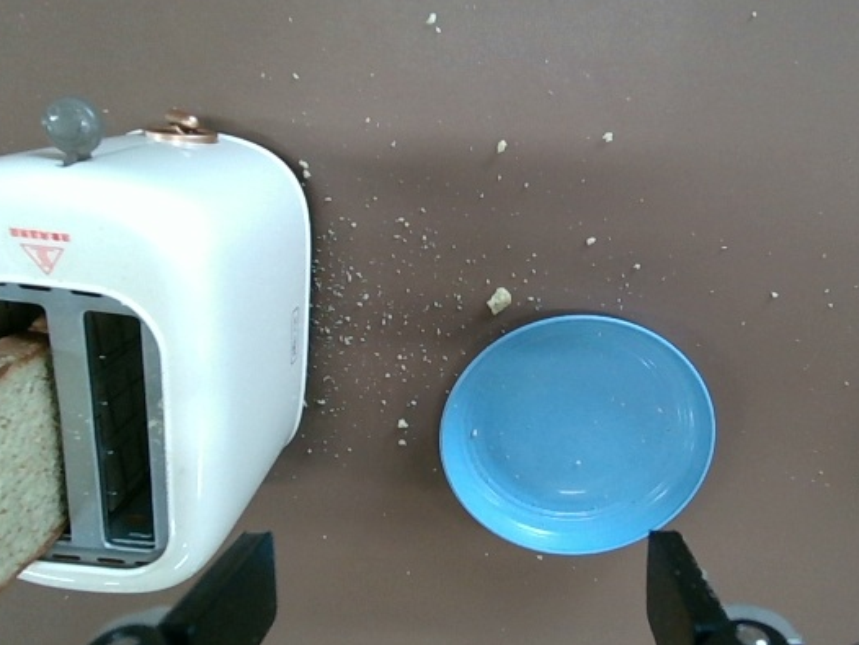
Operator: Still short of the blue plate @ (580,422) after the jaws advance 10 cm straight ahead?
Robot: Yes
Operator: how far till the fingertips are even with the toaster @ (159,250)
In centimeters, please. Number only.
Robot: 11.1
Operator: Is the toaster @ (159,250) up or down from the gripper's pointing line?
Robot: up
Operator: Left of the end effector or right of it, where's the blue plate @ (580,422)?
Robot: right
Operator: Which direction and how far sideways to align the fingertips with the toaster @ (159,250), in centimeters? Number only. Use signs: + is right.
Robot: -13.6
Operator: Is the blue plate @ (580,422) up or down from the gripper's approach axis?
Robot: down
